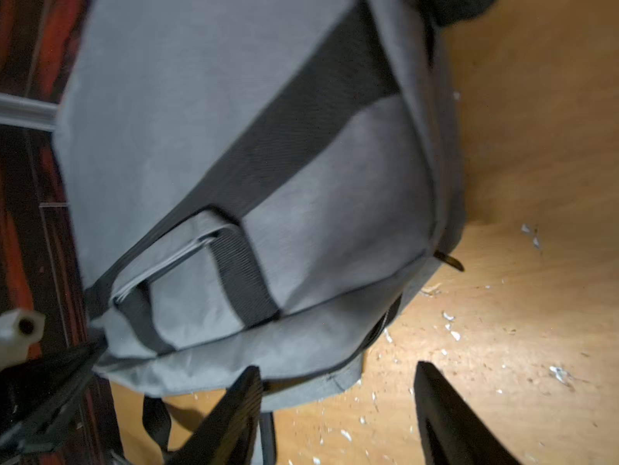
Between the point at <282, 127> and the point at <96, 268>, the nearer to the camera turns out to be the point at <282, 127>.
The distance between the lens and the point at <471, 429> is 6.3cm.
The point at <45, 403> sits 24.2cm from the camera.
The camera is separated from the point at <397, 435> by 17.1cm.
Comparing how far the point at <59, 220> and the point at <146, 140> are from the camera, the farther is the point at <59, 220>.
